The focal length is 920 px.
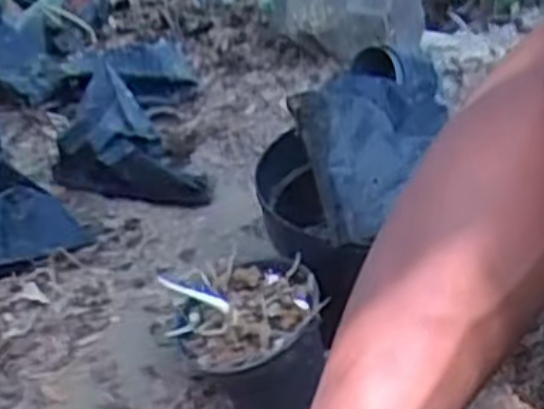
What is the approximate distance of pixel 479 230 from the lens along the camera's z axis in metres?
0.377

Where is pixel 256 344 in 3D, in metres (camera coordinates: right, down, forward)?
(-0.012, 0.111, 0.730)

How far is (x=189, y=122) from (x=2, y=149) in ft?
0.850

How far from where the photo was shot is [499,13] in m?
1.994

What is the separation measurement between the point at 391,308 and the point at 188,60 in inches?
43.21

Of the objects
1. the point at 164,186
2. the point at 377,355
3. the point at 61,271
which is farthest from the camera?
the point at 164,186

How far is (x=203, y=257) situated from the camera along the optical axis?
3.129ft

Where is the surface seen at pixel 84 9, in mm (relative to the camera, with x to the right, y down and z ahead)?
(-338, -353, 1674)

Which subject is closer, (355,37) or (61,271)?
(61,271)

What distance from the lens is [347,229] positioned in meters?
0.709

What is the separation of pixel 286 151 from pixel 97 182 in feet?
1.147

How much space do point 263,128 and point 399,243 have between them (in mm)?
901

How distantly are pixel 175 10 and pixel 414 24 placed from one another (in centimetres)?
43.2

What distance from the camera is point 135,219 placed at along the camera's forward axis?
3.499 ft

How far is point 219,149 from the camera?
4.080 feet

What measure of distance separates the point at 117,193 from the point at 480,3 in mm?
1204

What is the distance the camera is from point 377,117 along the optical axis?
2.365 feet

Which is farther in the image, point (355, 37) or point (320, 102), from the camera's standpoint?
point (355, 37)

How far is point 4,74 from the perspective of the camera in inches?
53.23

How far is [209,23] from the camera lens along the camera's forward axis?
1.531 m

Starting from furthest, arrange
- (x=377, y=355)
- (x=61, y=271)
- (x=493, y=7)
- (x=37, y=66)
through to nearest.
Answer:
1. (x=493, y=7)
2. (x=37, y=66)
3. (x=61, y=271)
4. (x=377, y=355)

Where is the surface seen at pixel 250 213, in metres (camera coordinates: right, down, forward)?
(-0.025, 0.011, 1.088)

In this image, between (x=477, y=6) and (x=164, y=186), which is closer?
(x=164, y=186)
